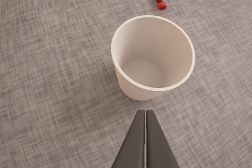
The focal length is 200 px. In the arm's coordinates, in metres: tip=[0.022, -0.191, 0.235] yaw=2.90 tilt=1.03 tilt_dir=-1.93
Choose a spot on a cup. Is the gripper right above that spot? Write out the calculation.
Cup: pixel (151, 56)
Going straight down, the gripper lands at: (124, 134)
Offset right in the picture ≈ 0.033 m
Offset up in the picture ≈ 0.106 m
Picture right, in the arm's axes = (cos(yaw), sin(yaw)) = (cos(2.90), sin(2.90)) = (-0.971, 0.239)
Picture up, in the arm's axes = (-sin(yaw), cos(yaw)) = (-0.239, -0.971)
Move = offset right × picture right + offset up × picture up = 0.033 × (-0.971, 0.239) + 0.106 × (-0.239, -0.971) = (-0.057, -0.095) m
Target = tip + move = (0.022, -0.191) + (-0.057, -0.095) = (-0.035, -0.286) m
Length of the move = √((-0.057)² + (-0.095)²) = 0.111 m
Lined up (within 0.02 m)? 0.111 ≥ 0.02, so no
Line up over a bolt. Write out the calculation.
Bolt: pixel (160, 3)
Going straight down, the gripper lands at: (124, 134)
Offset right in the picture ≈ 0.050 m
Offset up in the picture ≈ 0.210 m
Picture right, in the arm's axes = (cos(yaw), sin(yaw)) = (cos(2.90), sin(2.90)) = (-0.971, 0.239)
Picture up, in the arm's axes = (-sin(yaw), cos(yaw)) = (-0.239, -0.971)
Move = offset right × picture right + offset up × picture up = 0.050 × (-0.971, 0.239) + 0.210 × (-0.239, -0.971) = (-0.099, -0.192) m
Target = tip + move = (0.022, -0.191) + (-0.099, -0.192) = (-0.077, -0.383) m
Length of the move = √((-0.099)² + (-0.192)²) = 0.216 m
Lined up before moving (within 0.02 m)? 0.216 ≥ 0.02, so no
